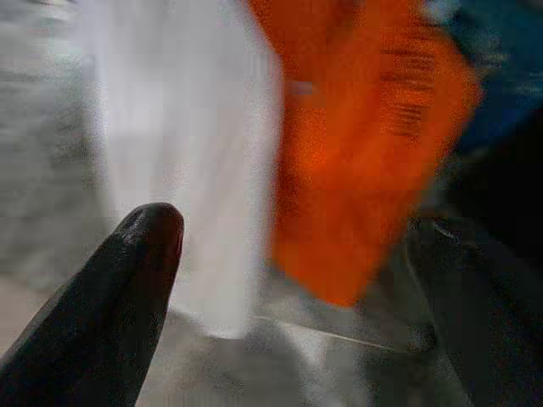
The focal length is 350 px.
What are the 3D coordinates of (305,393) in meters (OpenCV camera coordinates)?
(0.068, 0.406, 0.737)

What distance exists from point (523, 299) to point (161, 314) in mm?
77

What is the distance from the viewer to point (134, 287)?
6.6cm

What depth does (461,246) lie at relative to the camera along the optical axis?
0.077m

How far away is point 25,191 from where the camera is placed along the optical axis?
0.909m

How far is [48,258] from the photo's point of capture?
0.820 meters

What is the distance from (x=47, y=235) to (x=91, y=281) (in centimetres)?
94.7

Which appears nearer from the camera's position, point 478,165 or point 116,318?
point 116,318

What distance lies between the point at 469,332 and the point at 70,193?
1.053 meters

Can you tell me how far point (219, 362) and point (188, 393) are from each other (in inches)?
3.26

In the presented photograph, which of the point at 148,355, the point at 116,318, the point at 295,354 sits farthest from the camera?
the point at 295,354

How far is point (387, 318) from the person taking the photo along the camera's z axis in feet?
3.022

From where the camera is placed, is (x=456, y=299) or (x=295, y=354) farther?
(x=295, y=354)

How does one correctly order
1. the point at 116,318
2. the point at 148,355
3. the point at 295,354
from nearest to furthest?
1. the point at 116,318
2. the point at 148,355
3. the point at 295,354

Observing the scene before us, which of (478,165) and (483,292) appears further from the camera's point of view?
(478,165)

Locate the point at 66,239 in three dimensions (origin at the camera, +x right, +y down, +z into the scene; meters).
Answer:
(-0.515, 0.086, 0.854)

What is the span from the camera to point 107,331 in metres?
0.058

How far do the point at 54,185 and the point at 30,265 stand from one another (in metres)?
0.245

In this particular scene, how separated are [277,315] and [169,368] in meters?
0.271

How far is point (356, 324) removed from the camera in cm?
89.0

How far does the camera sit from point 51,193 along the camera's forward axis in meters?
0.923

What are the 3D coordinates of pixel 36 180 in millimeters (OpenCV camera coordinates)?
(-651, -68, 940)

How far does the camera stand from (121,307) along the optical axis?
62mm
